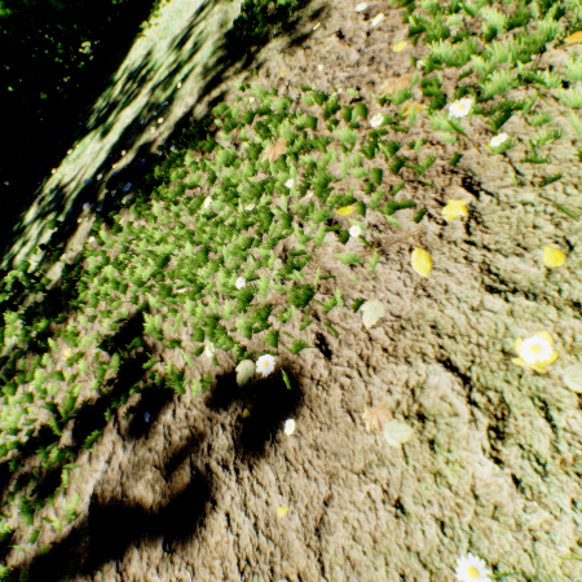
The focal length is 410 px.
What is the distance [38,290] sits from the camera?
3766mm

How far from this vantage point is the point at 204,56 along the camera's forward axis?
4007 mm

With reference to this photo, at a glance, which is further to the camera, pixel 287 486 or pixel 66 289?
pixel 66 289

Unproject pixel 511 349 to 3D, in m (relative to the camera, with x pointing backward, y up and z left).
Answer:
(-1.37, -0.17, -0.67)

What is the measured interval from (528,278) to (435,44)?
1.34 metres

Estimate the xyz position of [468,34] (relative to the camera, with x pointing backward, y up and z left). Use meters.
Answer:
(-1.93, 1.21, -0.83)

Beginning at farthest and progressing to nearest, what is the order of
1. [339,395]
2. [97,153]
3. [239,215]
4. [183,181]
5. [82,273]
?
[97,153]
[82,273]
[183,181]
[239,215]
[339,395]

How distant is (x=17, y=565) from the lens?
2.42m

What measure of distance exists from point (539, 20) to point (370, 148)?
881 millimetres

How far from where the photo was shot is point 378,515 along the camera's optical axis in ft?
4.63

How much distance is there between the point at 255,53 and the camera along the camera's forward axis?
347 cm

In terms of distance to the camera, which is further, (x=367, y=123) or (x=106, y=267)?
(x=106, y=267)

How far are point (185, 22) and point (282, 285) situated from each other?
468cm

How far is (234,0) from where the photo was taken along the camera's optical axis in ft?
13.7

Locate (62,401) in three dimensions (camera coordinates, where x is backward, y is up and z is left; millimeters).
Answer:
(-2869, -774, 1625)

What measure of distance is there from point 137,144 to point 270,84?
69.9 inches

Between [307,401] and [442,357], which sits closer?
[442,357]

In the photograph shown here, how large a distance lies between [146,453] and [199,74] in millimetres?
3437

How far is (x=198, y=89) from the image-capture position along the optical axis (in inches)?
146

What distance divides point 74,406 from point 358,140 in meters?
2.48

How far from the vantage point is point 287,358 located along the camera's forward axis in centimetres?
186

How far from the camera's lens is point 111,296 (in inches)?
119

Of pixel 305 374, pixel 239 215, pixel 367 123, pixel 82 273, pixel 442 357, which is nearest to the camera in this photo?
pixel 442 357
